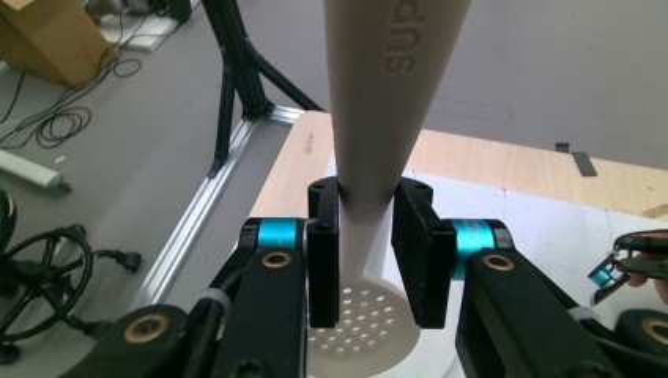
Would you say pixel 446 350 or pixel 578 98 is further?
pixel 578 98

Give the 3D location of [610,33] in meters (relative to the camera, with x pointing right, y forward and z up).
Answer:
(1.330, 1.619, 0.738)

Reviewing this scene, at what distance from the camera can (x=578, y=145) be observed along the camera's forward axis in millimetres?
1264

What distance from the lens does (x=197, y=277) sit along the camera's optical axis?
1.103 m

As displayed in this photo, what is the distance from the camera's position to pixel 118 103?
62.55 inches

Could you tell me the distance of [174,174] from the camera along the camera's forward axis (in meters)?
1.335

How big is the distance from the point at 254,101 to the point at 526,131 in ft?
3.597

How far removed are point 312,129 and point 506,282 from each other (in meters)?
0.541

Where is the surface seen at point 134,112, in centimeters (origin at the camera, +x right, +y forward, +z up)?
(-90.2, 154.6, 34.4)

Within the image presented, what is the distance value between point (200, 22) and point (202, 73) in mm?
466

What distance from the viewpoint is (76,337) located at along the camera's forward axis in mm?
1023

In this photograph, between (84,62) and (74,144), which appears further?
(84,62)

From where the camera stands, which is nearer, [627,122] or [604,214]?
[604,214]

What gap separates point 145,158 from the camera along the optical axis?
138.8cm

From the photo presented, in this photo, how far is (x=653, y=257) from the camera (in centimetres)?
31.0

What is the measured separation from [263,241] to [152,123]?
1644 mm

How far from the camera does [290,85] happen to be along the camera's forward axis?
1.321 m
